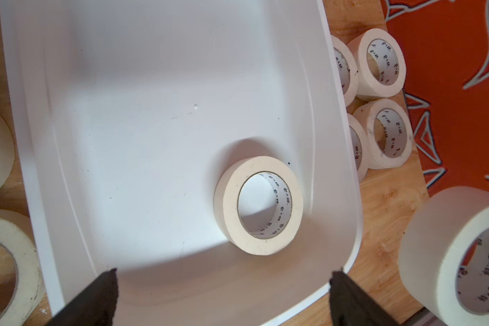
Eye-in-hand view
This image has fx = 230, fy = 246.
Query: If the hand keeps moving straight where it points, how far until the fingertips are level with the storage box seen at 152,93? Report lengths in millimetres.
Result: 237 mm.
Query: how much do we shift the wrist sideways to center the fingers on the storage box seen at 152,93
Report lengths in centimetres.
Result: Left 8.5 cm.
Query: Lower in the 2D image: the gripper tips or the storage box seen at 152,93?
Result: The gripper tips.
